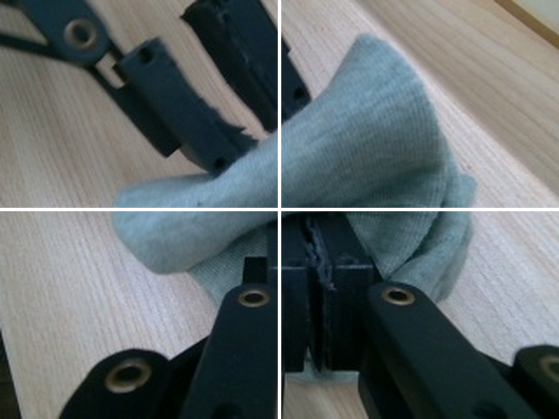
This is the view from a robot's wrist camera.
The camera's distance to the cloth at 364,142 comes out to 7.3 cm.
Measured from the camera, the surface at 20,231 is 13.4 cm away.
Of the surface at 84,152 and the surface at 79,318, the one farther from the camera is the surface at 84,152.
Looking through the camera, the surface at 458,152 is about 13.0 cm away.
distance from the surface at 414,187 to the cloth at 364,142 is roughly 1.9 cm
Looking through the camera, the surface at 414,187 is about 8.4 cm away.
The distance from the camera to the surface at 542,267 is 11.3 cm.
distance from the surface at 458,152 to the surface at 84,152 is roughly 13.7 cm
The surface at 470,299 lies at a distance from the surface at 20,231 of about 15.2 cm.
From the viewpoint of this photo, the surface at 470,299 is 11.2 cm away.
